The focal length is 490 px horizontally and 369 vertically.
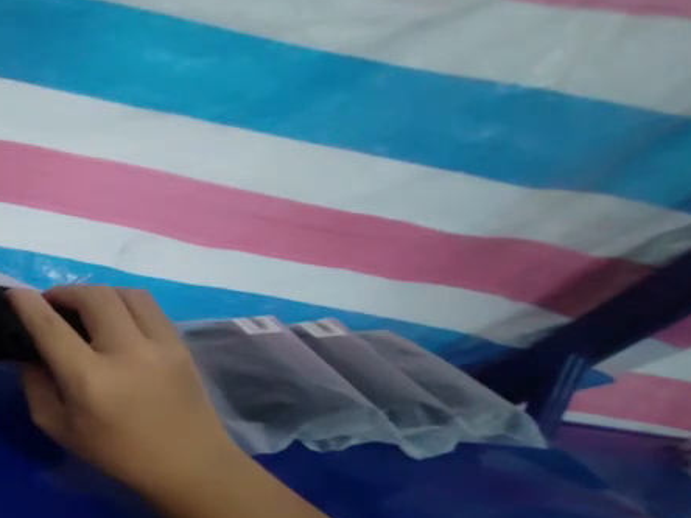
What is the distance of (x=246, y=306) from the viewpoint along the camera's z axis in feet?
1.935

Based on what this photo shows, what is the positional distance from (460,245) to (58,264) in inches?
14.25

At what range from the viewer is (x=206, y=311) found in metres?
0.570

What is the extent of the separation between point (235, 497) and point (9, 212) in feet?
1.205

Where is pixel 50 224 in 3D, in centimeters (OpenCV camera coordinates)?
(-22.7, -6.1, 44.0)

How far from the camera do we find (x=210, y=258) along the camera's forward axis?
0.539 meters

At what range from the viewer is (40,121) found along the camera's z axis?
390 mm

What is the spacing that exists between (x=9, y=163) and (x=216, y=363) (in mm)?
290

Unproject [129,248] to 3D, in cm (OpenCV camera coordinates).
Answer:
(-16.8, -2.8, 49.3)

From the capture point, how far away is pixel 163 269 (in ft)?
1.694

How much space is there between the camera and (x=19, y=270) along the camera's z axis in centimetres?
44.5

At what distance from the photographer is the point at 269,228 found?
0.544 m

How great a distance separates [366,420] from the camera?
40.7 cm

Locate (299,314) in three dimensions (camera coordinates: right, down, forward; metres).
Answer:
(-0.027, 0.072, 0.617)

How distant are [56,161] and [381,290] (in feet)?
1.205

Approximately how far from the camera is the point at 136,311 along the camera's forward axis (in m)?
0.228

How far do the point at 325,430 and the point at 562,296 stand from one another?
0.355 meters
